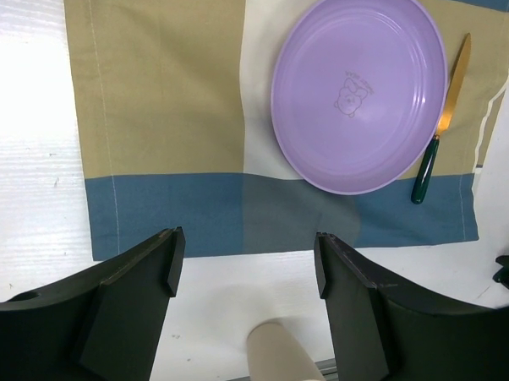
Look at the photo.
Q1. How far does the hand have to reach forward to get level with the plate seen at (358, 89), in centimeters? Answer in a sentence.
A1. Counting only the direction the gripper points, the plate seen at (358, 89) is ahead of the jaw tips by 22.8 cm.

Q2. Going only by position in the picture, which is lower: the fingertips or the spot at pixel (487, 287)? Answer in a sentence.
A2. In the picture, the spot at pixel (487, 287) appears lower than the fingertips.

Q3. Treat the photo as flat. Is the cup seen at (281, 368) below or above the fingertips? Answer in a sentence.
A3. The cup seen at (281, 368) appears below the fingertips in the photo.

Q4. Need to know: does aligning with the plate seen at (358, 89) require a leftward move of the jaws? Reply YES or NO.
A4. NO

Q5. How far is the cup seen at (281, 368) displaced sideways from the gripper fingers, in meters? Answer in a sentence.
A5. Measured left/right from the fingertips, the cup seen at (281, 368) sits 0.028 m to the right.

